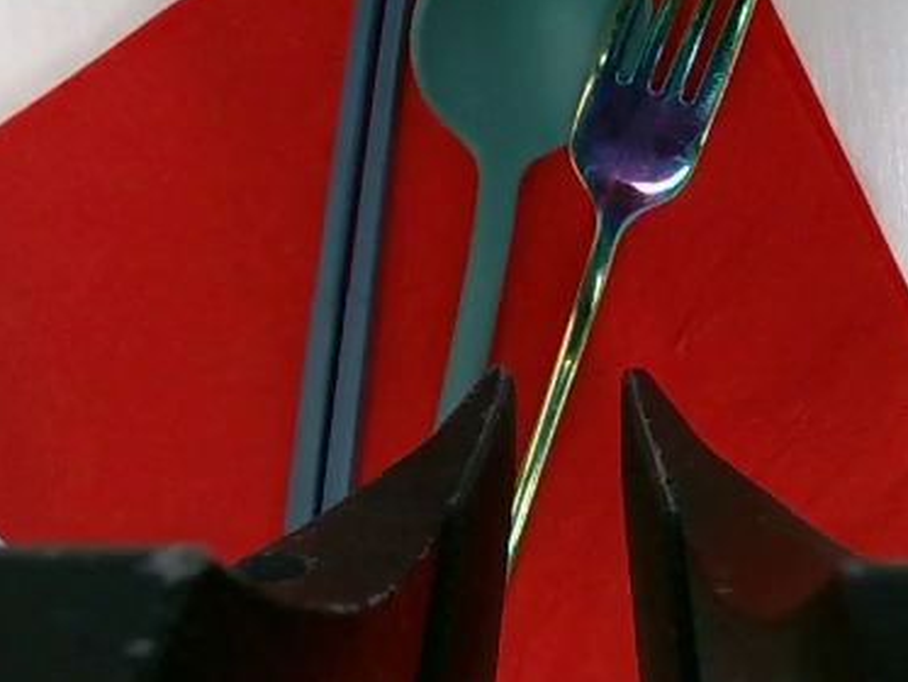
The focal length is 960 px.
Asked which side of the utensils at 505,161 the shiny fork at 651,113 is on, which answer would be the truth, right or left?
Options: left | right
Answer:
right
Asked to hand over the right-hand one of the two as seen in the picture, which would you give, the utensils at 505,161 or the shiny fork at 651,113?
Options: the utensils | the shiny fork
Answer:
the shiny fork
Reading the photo row by row from the top, which of the teal spoon at 517,40 or the utensils at 505,161 would you reach first?
Options: the teal spoon | the utensils
Answer:
the teal spoon
